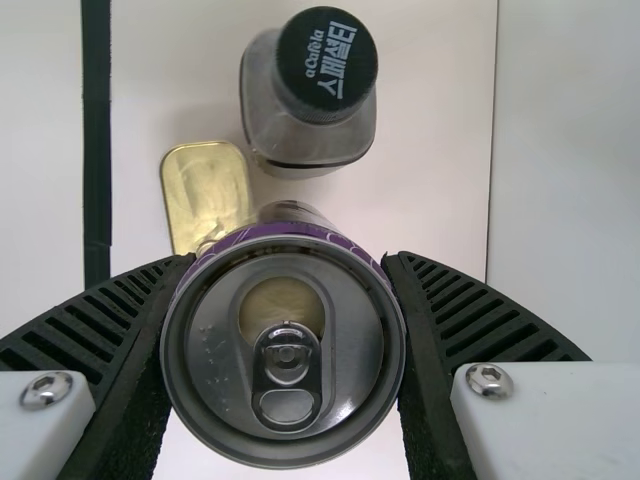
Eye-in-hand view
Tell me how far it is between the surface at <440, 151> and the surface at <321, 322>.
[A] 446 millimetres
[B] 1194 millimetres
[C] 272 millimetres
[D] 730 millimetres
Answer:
C
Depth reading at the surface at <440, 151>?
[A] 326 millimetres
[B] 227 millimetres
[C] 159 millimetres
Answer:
A
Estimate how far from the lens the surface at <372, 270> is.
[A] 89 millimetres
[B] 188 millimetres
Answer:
A
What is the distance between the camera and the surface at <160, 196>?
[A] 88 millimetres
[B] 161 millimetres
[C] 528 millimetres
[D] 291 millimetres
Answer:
D
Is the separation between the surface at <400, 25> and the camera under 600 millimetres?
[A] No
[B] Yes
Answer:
B
